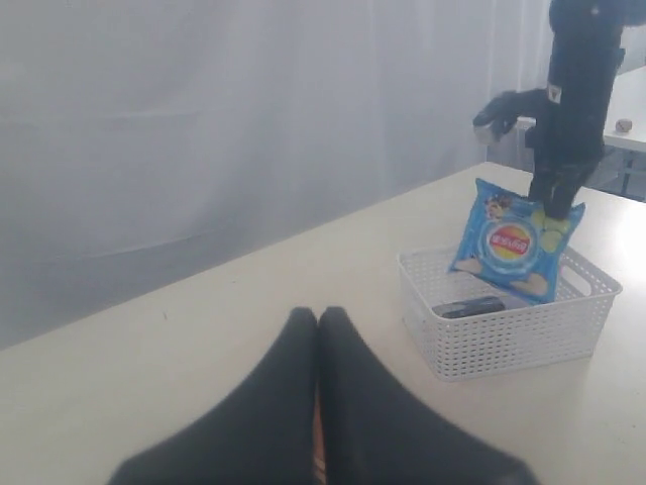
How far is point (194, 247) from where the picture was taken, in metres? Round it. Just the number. 1.08
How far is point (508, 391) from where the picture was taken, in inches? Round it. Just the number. 20
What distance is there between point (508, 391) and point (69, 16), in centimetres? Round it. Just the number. 82
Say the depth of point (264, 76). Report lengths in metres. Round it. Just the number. 1.01
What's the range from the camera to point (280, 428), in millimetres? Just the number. 65
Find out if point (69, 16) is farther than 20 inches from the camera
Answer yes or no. yes
